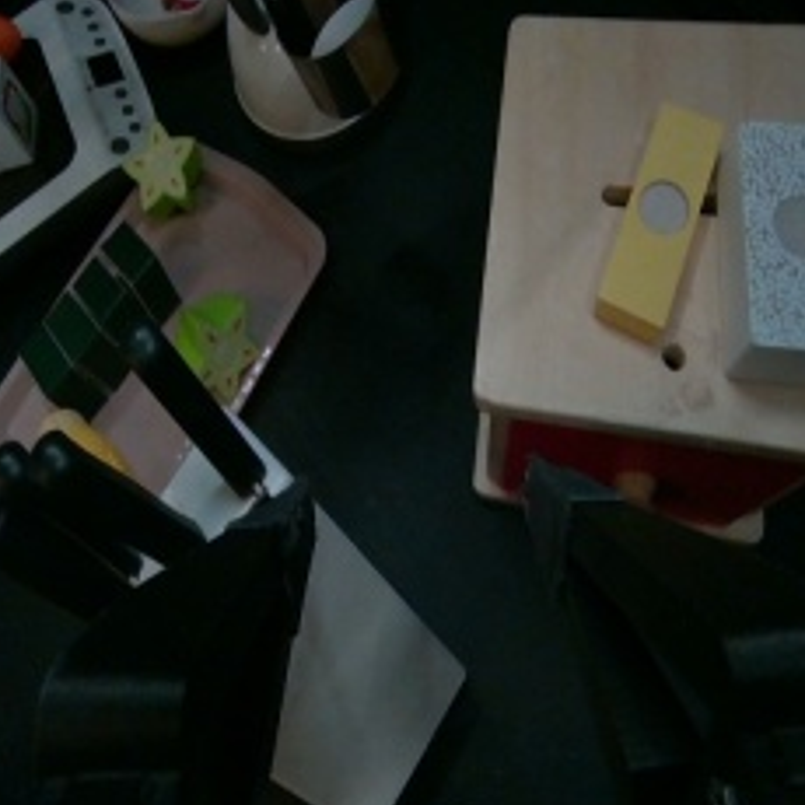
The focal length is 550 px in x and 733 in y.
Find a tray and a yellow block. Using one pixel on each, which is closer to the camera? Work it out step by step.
Tray: at (239, 236), depth: about 37.0 cm
Yellow block: at (645, 267), depth: about 19.5 cm
Comparison: 19.5 < 37.0
Closer to the camera: yellow block
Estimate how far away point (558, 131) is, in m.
0.228
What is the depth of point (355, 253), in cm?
35.9
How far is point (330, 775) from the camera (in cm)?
23.0
